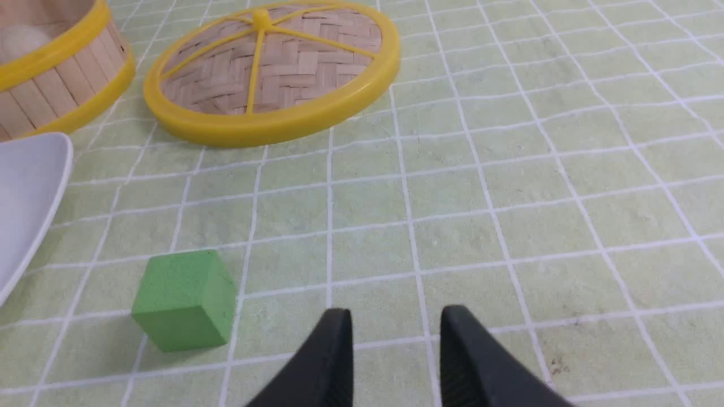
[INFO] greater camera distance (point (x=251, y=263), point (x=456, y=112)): Point (x=456, y=112)
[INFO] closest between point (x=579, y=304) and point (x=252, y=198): Point (x=579, y=304)
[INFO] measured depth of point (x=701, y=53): 15.4 inches
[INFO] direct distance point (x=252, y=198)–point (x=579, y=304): 8.2 inches
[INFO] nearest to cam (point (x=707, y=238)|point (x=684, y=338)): Point (x=684, y=338)
